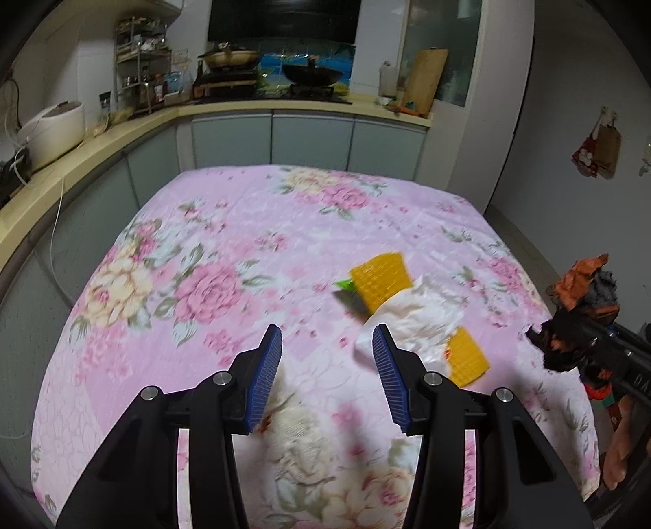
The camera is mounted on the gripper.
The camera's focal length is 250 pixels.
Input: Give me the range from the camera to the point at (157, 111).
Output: It's 79.4 cm away.
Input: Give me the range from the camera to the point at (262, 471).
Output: It's 12.7 cm away.
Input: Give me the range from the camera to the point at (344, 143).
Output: It's 103.9 cm away.
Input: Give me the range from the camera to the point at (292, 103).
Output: It's 87.8 cm away.
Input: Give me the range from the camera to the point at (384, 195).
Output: It's 43.2 cm away.
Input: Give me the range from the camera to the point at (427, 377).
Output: It's 7.4 cm away.
